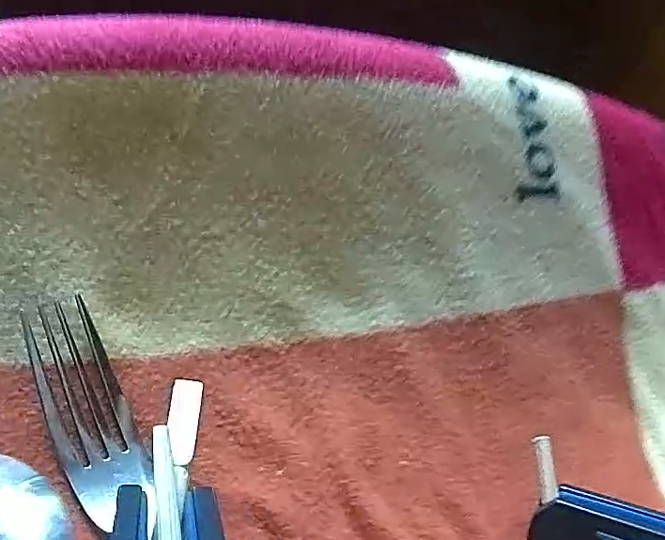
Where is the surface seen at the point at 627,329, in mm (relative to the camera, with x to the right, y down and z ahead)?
(136, 20, 238)

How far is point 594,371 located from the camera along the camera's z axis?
0.720 ft

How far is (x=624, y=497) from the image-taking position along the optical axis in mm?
197

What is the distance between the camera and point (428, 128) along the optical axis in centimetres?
20.1

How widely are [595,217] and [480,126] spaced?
7.2 centimetres

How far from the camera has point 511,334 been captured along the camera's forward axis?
205mm

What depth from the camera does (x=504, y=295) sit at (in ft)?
0.683

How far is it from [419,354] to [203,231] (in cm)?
7.9

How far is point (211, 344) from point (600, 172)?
19.5cm

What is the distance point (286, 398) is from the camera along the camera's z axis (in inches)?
6.36

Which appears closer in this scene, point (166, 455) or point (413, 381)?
point (166, 455)

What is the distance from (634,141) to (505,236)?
12.3 cm

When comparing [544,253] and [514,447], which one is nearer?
[514,447]

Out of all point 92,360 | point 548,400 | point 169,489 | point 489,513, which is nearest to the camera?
point 169,489

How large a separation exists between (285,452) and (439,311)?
0.242ft

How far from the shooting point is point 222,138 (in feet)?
0.548

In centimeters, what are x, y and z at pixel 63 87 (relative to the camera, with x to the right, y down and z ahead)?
(-7.1, -5.4, 14.5)

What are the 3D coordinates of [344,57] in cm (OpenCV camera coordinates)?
(0.7, -7.2, 18.9)

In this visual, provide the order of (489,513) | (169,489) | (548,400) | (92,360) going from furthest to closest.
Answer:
(548,400)
(489,513)
(92,360)
(169,489)

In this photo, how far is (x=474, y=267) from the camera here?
204mm

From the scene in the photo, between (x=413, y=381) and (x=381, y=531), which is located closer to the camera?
(x=381, y=531)

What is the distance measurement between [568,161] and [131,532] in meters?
0.222

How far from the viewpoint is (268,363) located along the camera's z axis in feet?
0.540
